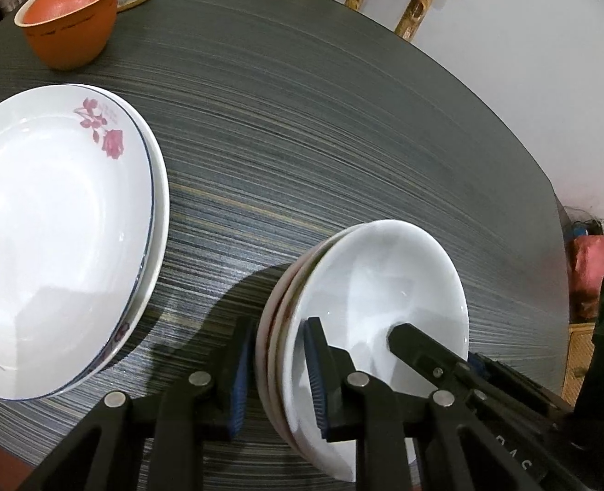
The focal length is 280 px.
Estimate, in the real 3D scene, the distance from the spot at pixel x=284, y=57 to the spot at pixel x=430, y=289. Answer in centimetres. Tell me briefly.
~24.0 cm
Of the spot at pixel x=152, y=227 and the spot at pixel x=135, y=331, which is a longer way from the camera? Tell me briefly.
The spot at pixel x=135, y=331 lies farther out.
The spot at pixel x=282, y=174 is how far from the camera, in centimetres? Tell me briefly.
Roughly 19.7 cm from the viewpoint.
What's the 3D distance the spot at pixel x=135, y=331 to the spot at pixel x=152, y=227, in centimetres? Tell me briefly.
6.7 cm
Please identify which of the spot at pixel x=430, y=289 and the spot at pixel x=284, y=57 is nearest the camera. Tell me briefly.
That would be the spot at pixel x=430, y=289.
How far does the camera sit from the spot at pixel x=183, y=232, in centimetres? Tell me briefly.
About 16.0 cm.
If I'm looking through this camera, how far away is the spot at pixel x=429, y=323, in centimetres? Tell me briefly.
The spot at pixel x=429, y=323 sits about 14.9 cm away.
